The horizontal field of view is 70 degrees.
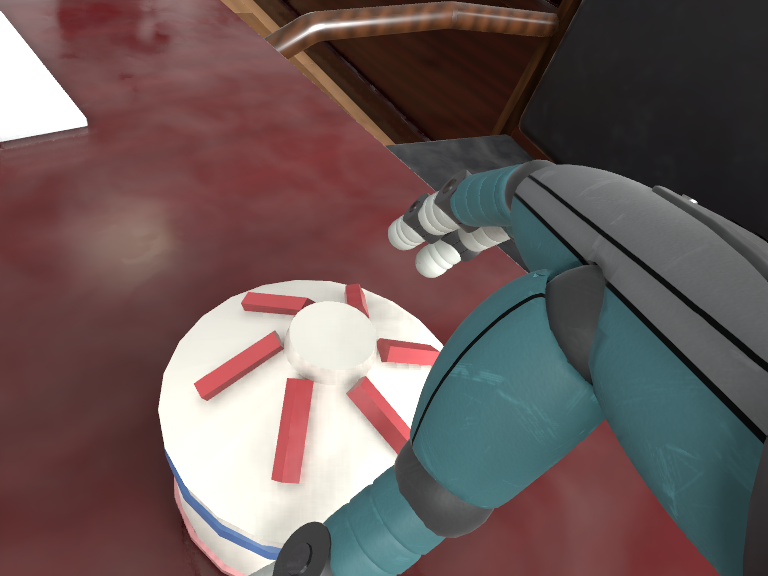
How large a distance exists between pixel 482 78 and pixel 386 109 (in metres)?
0.440

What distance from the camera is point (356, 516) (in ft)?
0.313

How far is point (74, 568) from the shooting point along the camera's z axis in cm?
15.0

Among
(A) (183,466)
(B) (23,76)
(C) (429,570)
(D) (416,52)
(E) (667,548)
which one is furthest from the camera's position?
(D) (416,52)

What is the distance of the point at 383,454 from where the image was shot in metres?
0.134

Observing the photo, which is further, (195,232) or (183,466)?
(195,232)

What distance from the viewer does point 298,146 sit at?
31.5 cm

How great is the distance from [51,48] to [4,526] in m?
0.298

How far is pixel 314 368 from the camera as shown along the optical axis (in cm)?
12.9

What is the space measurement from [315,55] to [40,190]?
2.016 metres

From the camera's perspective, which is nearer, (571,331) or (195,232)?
(571,331)

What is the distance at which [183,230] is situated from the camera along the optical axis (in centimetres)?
24.9

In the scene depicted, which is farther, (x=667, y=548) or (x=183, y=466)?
(x=667, y=548)

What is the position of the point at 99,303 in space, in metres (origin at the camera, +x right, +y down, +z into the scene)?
(-0.111, 0.006, 0.212)

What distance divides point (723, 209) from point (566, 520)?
637mm

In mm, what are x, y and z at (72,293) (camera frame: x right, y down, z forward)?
(-122, 2, 213)

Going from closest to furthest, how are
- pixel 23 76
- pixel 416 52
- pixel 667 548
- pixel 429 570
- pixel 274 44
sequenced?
1. pixel 429 570
2. pixel 667 548
3. pixel 23 76
4. pixel 274 44
5. pixel 416 52

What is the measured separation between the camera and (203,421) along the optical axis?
13.4 centimetres

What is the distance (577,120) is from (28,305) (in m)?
0.821

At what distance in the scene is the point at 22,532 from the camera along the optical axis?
0.504ft

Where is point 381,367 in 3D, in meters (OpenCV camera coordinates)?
(-0.001, 0.021, 0.140)

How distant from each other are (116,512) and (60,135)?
0.205 meters

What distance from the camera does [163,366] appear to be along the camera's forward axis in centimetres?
19.9
